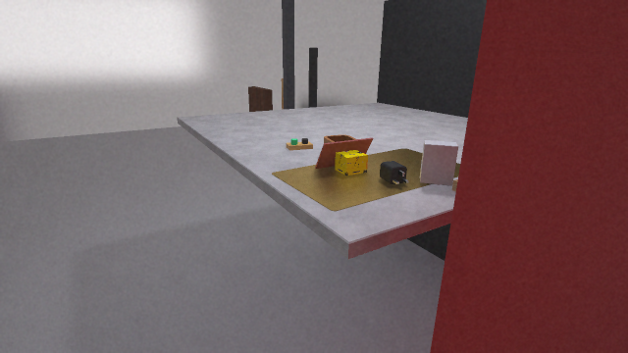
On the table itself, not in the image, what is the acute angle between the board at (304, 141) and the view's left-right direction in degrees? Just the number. 19
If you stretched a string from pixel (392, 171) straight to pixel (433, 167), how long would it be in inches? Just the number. 3.2
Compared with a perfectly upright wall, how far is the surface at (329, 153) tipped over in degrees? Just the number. 30
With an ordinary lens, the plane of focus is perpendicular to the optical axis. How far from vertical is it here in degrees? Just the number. 19
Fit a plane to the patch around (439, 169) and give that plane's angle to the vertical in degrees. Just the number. 0
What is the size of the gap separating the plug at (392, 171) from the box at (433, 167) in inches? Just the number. 1.2
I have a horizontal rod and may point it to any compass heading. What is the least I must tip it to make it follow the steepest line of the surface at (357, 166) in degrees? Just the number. 90
